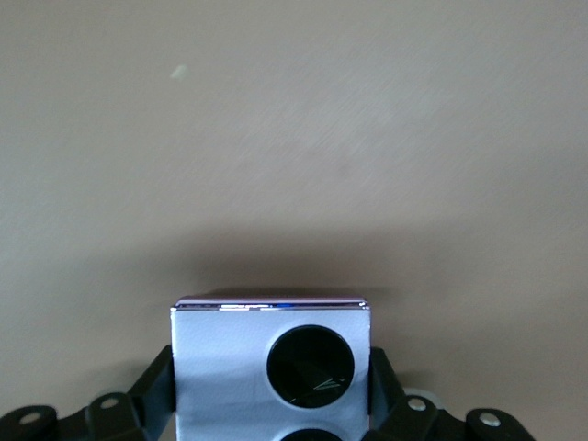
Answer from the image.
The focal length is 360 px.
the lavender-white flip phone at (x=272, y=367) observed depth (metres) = 0.128
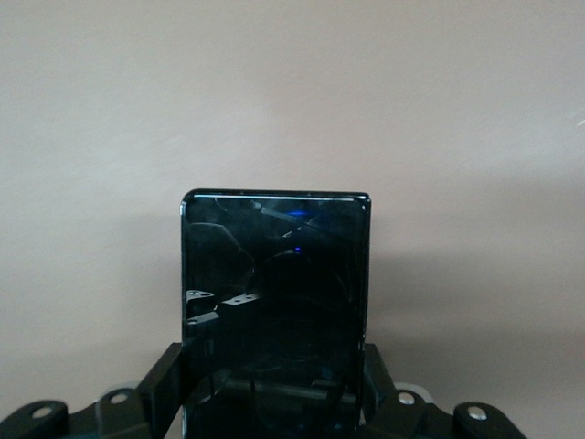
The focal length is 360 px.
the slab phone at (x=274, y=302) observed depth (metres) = 0.132
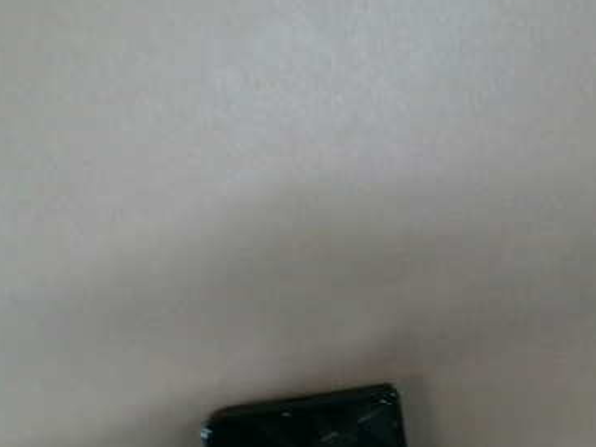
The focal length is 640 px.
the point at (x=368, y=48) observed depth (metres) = 0.217
